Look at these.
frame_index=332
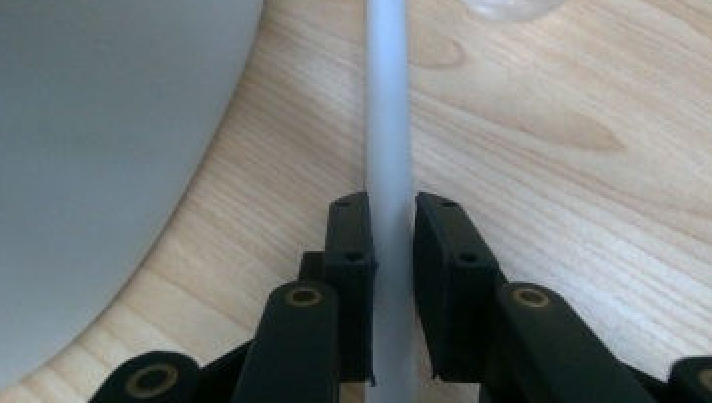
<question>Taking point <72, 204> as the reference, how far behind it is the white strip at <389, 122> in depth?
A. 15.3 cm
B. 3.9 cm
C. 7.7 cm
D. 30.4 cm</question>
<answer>B</answer>
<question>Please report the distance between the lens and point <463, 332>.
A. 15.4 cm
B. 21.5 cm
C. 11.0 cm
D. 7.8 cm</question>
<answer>D</answer>
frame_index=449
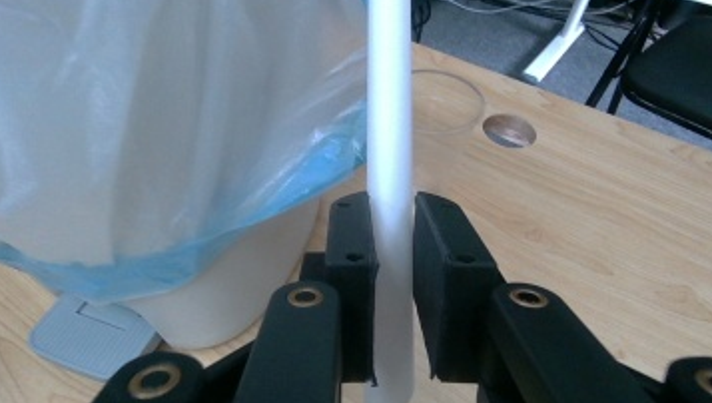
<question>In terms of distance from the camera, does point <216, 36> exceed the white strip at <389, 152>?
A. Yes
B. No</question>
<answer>A</answer>
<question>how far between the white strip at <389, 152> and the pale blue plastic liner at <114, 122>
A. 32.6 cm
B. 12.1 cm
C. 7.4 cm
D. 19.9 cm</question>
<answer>C</answer>
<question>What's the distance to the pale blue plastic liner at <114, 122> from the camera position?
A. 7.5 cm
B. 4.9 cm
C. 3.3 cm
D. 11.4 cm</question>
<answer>D</answer>
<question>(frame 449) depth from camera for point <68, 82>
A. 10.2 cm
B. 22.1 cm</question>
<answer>A</answer>
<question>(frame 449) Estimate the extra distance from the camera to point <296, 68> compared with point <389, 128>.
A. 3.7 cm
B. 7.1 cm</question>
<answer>B</answer>
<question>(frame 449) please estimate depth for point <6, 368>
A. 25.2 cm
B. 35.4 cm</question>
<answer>A</answer>
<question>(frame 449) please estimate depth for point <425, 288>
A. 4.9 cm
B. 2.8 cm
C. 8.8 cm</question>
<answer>C</answer>
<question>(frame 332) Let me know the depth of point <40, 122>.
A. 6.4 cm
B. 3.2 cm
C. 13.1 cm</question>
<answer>A</answer>
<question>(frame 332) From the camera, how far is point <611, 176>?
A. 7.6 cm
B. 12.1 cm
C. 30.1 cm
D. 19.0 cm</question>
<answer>B</answer>
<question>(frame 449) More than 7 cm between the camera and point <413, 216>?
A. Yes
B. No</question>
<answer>A</answer>
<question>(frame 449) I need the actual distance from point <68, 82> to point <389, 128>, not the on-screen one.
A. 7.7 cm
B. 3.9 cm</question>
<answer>A</answer>
